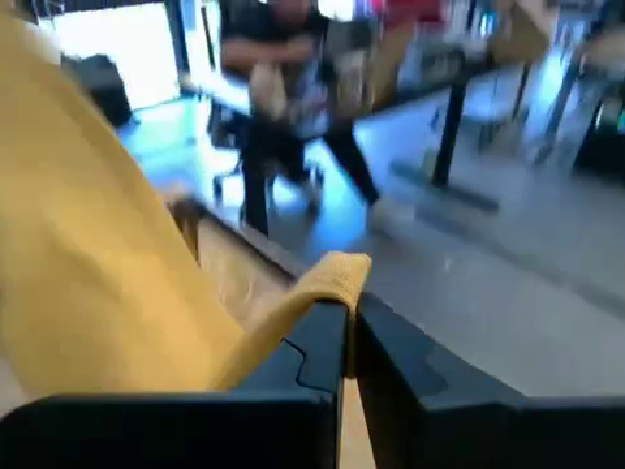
[INFO] distance from camera to point <468, 332>: 1.78 metres
[INFO] depth reading for point <485, 241>: 2.31 metres
[INFO] range to point <527, 300>: 1.94 metres
[INFO] farther from camera (point <100, 386> vs point <547, 298>): point <547, 298>
[INFO] point <495, 222> depth: 2.46 metres
